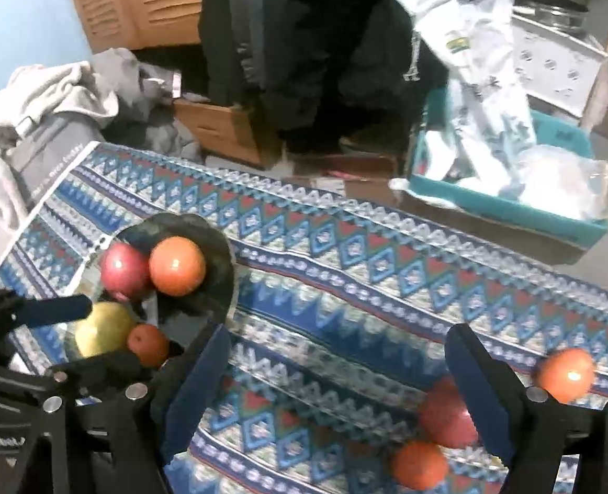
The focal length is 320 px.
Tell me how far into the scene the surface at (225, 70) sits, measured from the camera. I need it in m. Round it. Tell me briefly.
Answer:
From the viewpoint of this photo, the surface at (225, 70) is 0.59m away.
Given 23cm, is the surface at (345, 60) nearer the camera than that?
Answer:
no
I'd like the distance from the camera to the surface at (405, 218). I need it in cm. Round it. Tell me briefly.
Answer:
The surface at (405, 218) has a depth from the camera of 36cm.
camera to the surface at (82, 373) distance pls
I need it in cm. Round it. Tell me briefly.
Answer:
The surface at (82, 373) appears at a camera distance of 12cm.
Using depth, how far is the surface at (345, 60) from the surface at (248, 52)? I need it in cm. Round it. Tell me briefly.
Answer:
The Euclidean distance from the surface at (345, 60) to the surface at (248, 52) measures 19cm.
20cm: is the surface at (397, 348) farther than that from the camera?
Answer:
yes
